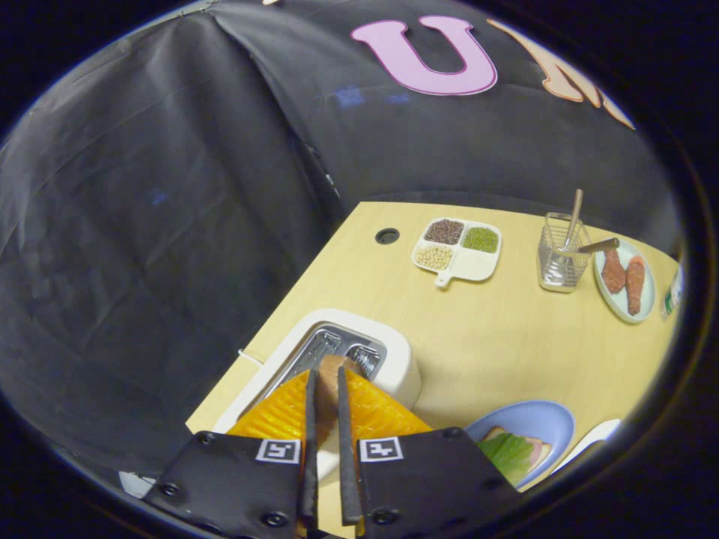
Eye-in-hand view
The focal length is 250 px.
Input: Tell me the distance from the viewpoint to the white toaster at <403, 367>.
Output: 16.8 cm.
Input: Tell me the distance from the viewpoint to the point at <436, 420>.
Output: 24.9 cm.
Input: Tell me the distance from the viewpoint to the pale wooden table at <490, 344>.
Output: 30.7 cm.
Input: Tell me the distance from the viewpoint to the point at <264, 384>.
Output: 18.7 cm.
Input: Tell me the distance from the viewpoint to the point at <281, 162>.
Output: 64.3 cm.
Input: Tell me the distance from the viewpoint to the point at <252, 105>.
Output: 50.6 cm.
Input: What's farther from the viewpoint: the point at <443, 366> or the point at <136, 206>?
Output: The point at <136, 206>.
